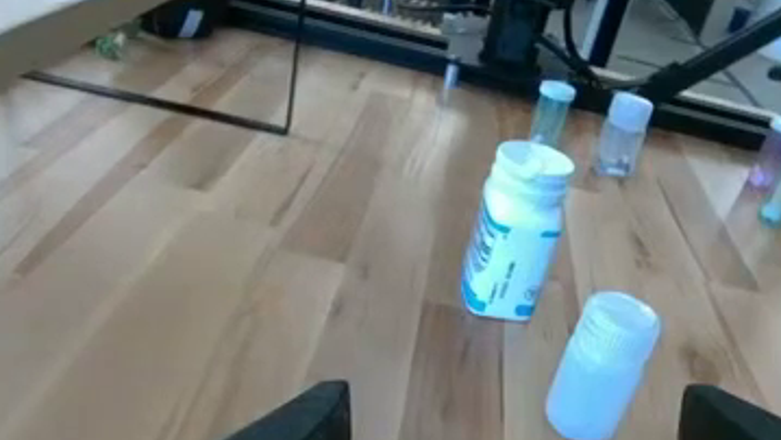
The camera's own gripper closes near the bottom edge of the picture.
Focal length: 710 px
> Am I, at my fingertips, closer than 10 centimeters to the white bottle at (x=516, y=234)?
Nope
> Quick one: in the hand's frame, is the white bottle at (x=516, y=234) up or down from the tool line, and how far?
3.4 centimeters down
